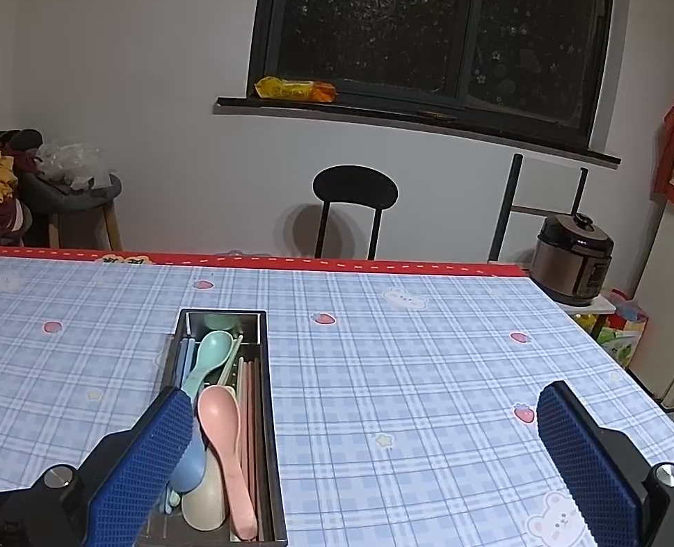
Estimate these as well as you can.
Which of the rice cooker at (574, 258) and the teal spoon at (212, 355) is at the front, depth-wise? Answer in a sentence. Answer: Comparing how far the rice cooker at (574, 258) and the teal spoon at (212, 355) are from the camera, the nearer is the teal spoon.
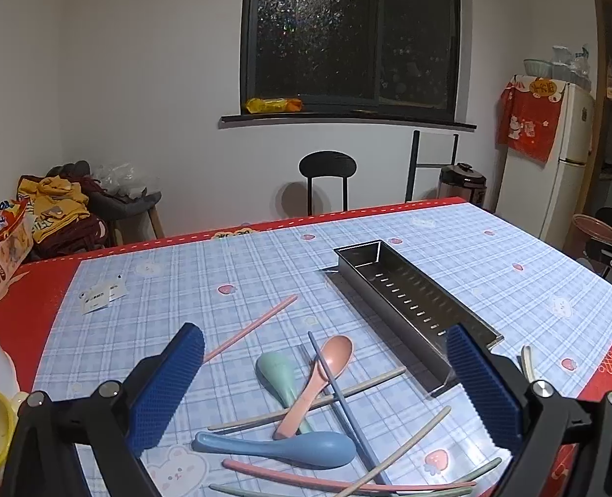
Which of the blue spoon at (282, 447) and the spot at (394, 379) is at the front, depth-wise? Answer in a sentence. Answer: Comparing how far the blue spoon at (282, 447) and the spot at (394, 379) are from the camera, the nearer is the blue spoon at (282, 447).
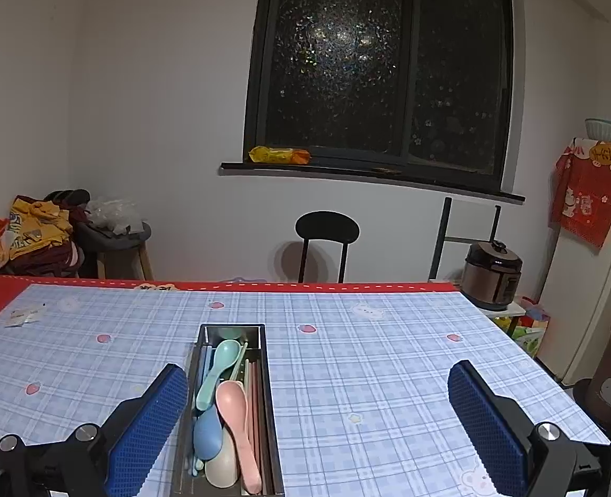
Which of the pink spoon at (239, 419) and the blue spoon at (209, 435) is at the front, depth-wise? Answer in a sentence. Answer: Comparing how far the pink spoon at (239, 419) and the blue spoon at (209, 435) are from the camera, the nearer is the blue spoon.
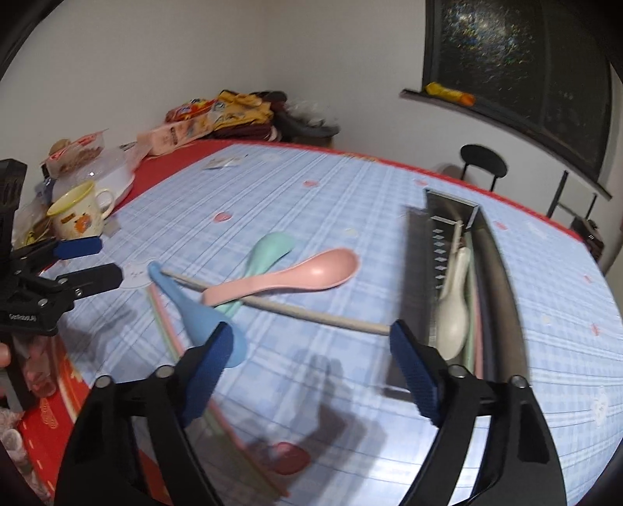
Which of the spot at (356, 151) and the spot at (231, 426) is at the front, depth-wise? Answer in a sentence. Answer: Comparing how far the spot at (356, 151) and the spot at (231, 426) are from the camera, the nearer is the spot at (231, 426).
